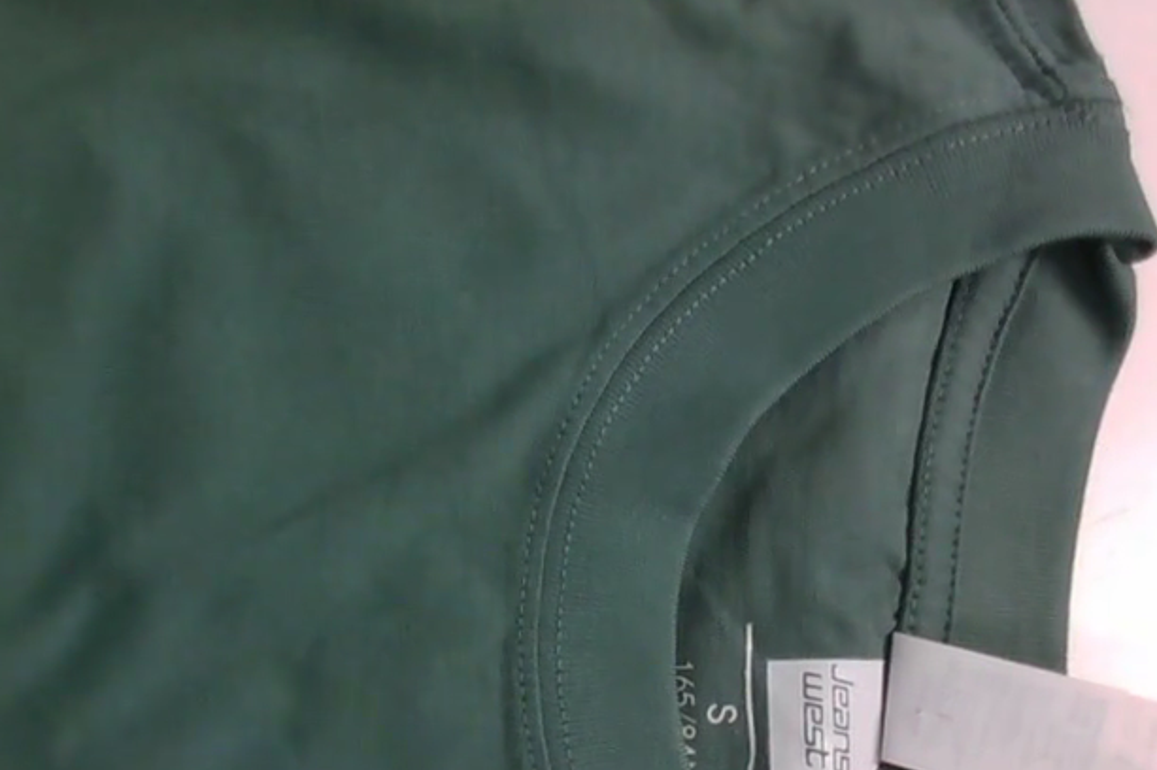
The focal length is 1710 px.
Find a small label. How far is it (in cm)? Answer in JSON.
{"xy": [818, 689], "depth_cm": 28.1}
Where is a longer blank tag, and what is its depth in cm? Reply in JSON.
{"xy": [993, 723], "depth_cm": 27.9}
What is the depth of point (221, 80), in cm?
28.8
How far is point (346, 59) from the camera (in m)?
0.290
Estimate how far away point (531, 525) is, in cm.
28.3
